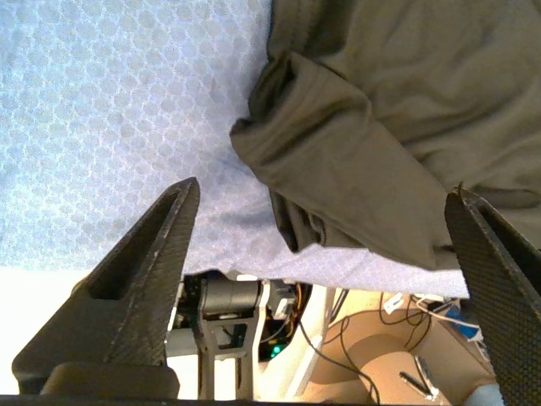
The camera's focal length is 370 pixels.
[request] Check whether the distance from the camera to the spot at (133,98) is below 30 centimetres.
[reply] Yes.
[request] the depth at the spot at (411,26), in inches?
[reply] 7.5 inches.
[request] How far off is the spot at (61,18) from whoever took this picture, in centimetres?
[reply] 14.5 centimetres.
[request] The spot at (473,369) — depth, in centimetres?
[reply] 121.9 centimetres.
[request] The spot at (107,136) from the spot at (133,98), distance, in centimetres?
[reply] 2.2 centimetres.
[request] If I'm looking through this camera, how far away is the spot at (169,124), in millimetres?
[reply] 182 millimetres.
